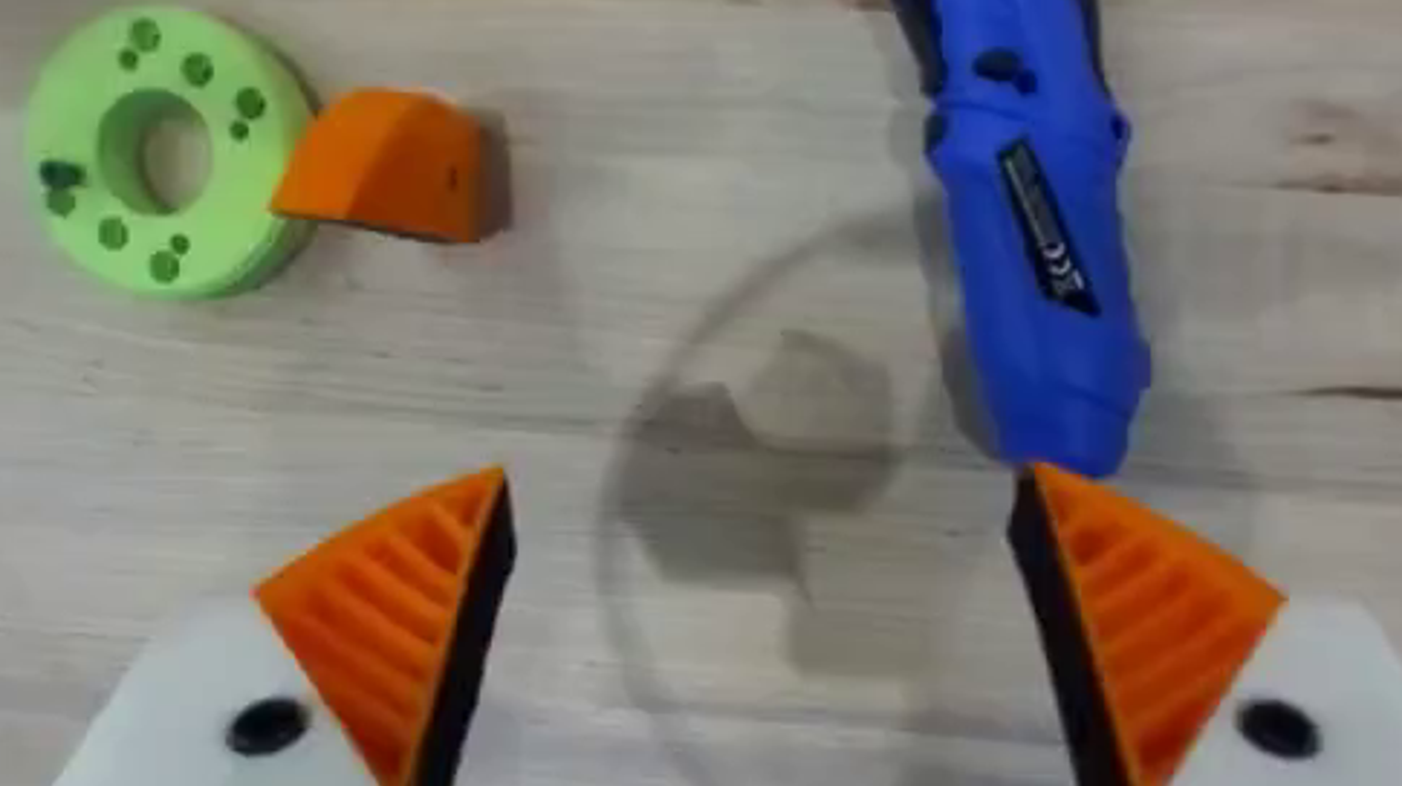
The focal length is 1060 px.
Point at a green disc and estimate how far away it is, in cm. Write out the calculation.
Position in the image: (151, 62)
Opposite edges: (169, 10), (169, 296)
Size in pixels = 296 - 10 = 286 px
Physical size ~ 8.5 cm
Depth = focal length * physical size / size in pixels = 1060 * 8.5 / 286 = 31.5 cm
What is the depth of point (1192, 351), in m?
0.323
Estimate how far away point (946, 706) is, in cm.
34.4
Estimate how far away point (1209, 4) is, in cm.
31.1
